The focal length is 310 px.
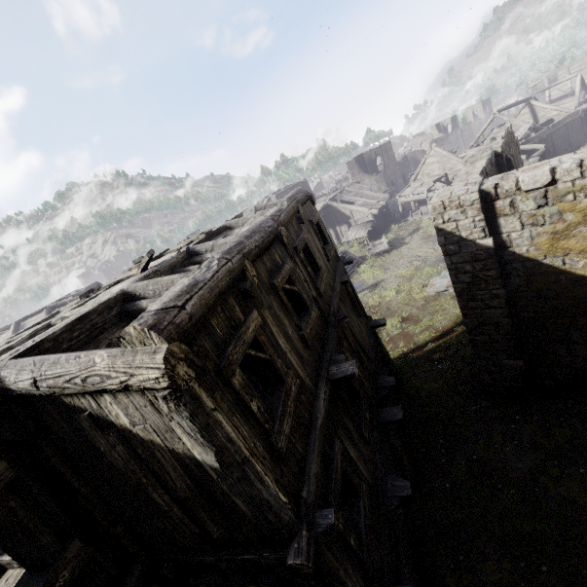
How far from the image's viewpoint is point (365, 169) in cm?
5849

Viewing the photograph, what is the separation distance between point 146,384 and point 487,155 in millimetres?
12653

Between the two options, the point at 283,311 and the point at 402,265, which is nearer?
the point at 283,311

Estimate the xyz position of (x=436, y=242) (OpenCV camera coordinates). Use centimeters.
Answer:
(1231, -434, 2679)

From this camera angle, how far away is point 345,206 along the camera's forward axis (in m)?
37.2

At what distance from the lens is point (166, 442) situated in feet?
10.5

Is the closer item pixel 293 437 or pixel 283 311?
pixel 293 437

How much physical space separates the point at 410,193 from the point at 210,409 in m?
36.5

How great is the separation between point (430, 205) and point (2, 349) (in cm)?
1018

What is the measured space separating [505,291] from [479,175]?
349 centimetres

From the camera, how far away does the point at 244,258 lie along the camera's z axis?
4815mm

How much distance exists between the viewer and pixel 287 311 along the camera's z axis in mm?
5731

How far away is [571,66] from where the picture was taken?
4705 cm

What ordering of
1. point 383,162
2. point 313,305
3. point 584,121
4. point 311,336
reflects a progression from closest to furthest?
1. point 311,336
2. point 313,305
3. point 584,121
4. point 383,162

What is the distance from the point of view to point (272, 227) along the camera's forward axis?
21.2 feet

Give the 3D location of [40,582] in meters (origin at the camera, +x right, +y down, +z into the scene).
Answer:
(-2.63, 3.01, 3.22)

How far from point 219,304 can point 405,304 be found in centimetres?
1891

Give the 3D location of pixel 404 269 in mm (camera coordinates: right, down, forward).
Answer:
(8687, -1892, 24374)

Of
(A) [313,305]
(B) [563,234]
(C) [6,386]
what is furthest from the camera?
(B) [563,234]

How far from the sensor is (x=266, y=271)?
560 centimetres

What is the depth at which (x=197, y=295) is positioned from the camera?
11.4ft

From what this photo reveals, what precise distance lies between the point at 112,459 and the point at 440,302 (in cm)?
1871

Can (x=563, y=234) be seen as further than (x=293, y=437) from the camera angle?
Yes
